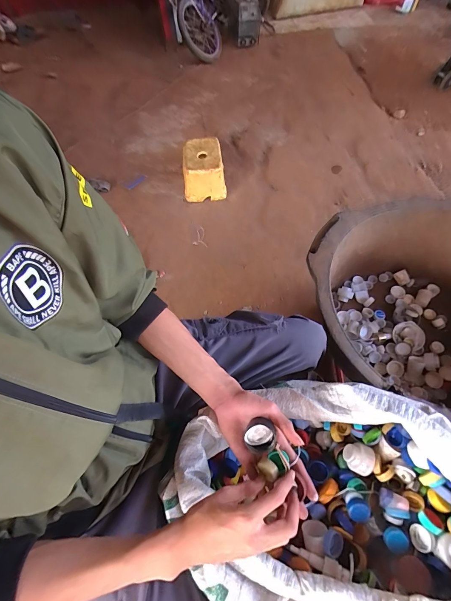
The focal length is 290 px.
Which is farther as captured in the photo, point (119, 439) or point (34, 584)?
point (119, 439)

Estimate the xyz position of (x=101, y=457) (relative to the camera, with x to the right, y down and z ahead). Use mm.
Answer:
(-170, 216, 396)

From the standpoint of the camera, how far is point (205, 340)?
0.530m

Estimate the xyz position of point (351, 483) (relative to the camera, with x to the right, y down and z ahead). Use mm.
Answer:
(201, 292, 460)

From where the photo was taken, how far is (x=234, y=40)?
2137 millimetres

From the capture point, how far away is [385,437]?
18.74 inches

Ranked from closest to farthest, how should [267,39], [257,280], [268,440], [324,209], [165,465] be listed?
[268,440]
[165,465]
[257,280]
[324,209]
[267,39]

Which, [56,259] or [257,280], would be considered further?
[257,280]

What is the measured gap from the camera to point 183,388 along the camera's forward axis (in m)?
0.506

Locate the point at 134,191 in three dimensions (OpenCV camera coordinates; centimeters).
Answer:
(-47.4, -56.6, 149.7)

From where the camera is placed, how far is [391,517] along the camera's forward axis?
0.434 meters

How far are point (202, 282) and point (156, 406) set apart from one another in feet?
2.843

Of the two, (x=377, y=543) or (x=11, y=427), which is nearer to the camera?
(x=11, y=427)

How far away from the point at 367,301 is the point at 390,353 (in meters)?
0.158

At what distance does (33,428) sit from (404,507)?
503mm

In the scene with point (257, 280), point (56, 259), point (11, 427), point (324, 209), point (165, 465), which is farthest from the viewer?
point (324, 209)

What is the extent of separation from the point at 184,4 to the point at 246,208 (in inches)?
72.76

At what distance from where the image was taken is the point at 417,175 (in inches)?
56.86

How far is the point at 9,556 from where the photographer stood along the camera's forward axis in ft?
1.065

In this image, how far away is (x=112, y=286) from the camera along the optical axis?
1.197 feet

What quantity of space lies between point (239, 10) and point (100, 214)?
2681 mm

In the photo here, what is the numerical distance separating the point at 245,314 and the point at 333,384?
209mm

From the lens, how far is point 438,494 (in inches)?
16.72
